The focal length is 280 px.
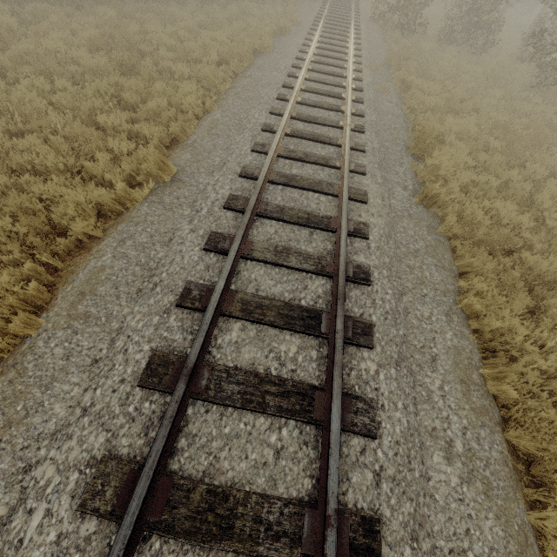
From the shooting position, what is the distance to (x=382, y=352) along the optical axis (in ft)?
11.3

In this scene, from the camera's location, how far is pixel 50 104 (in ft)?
23.5

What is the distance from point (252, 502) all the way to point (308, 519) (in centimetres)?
49

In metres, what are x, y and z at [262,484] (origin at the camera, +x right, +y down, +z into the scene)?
(-0.14, 1.85, 2.50)

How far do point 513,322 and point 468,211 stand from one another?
2.73 meters

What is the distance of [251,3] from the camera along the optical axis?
15.8m

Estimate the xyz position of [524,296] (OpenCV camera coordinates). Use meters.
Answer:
(4.17, 0.30, 4.72)

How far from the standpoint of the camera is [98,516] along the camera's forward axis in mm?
2213

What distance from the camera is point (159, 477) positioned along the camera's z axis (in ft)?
7.84

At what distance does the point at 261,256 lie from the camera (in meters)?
4.09

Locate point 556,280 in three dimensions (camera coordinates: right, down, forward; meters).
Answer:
(5.28, 0.04, 5.29)

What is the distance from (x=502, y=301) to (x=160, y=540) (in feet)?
16.9

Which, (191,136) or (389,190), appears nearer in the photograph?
(389,190)

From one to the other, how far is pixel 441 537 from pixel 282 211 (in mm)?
4391

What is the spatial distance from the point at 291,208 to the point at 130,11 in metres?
14.5

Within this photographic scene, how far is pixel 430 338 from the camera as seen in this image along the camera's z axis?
12.6ft

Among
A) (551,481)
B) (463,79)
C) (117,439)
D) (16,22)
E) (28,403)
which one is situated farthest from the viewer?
(463,79)

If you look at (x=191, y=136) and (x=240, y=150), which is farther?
(x=191, y=136)

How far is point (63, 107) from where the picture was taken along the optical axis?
7.26 metres

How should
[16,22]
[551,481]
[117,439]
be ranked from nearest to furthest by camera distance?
[117,439]
[551,481]
[16,22]

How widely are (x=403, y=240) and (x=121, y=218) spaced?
4.96 meters

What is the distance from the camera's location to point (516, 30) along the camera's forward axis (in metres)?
22.6
